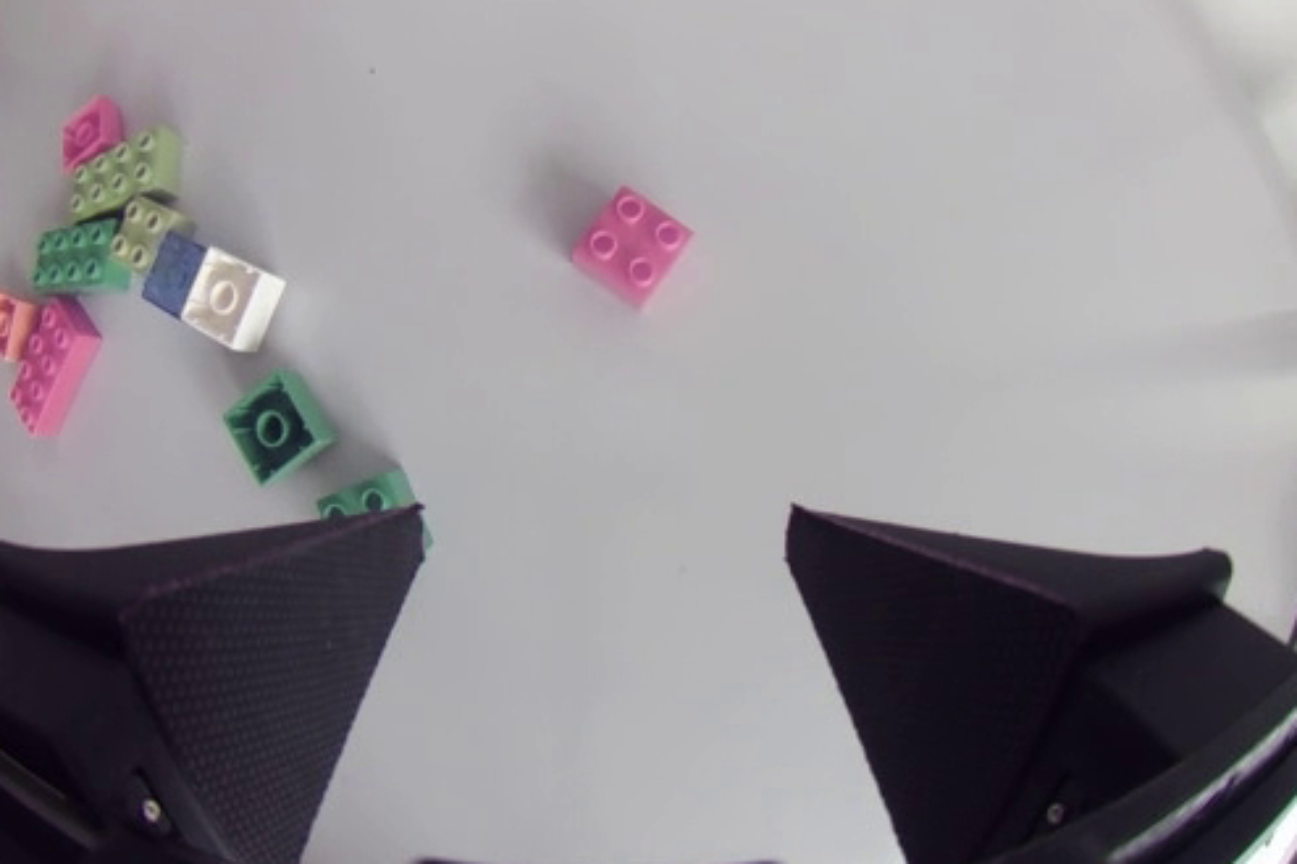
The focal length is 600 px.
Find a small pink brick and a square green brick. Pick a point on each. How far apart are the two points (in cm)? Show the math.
Small pink brick: pixel (626, 253), depth: about 20.1 cm
Square green brick: pixel (153, 219), depth: about 19.2 cm
Difference across the image: about 20.0 cm
Depth difference = 20.1 - 19.2 = 0.9 cm
Distance = sqrt(difference across the image^2 + depth difference^2) = sqrt(20.0^2 + 0.9^2) = 20.0 cm
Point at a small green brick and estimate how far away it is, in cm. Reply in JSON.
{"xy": [129, 172], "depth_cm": 19.3}
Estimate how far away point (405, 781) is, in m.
0.202
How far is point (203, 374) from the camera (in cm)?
20.9
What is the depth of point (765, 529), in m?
0.217
